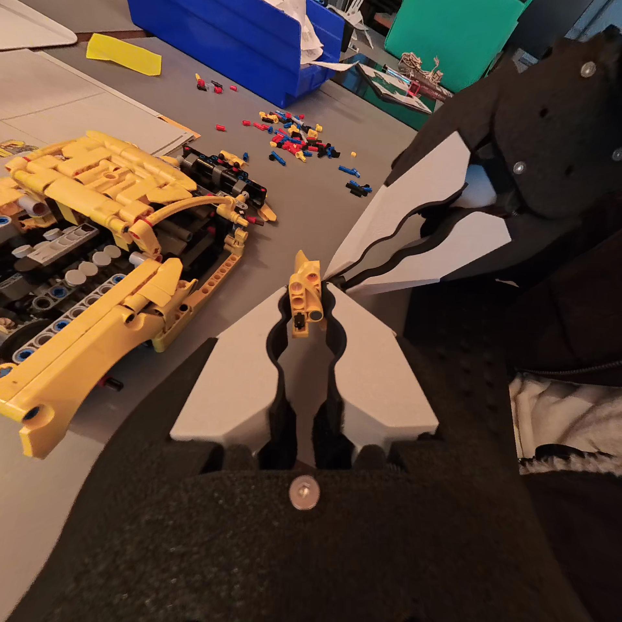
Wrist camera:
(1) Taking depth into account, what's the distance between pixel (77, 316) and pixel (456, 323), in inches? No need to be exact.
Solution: In the real scene, pixel (77, 316) and pixel (456, 323) are separated by 11 inches, point to point.
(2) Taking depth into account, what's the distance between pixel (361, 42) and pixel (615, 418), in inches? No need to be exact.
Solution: In the real scene, pixel (361, 42) and pixel (615, 418) are separated by 52 inches, point to point.
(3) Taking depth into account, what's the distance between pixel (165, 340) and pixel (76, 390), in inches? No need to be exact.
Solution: In the real scene, pixel (165, 340) and pixel (76, 390) are separated by 2 inches, point to point.
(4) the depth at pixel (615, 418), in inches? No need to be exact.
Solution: The camera is separated from pixel (615, 418) by 8 inches.
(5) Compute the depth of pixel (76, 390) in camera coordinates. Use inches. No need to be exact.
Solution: The picture puts pixel (76, 390) at a depth of 4 inches.
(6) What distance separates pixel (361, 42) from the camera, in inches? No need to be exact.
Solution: Pixel (361, 42) has a depth from the camera of 38 inches.
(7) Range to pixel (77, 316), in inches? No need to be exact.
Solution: The estimated depth of pixel (77, 316) from the camera is 5 inches.
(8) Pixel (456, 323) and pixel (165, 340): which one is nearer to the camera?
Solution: Weighing pixel (456, 323) against pixel (165, 340) for camera distance, the nearer is pixel (165, 340).
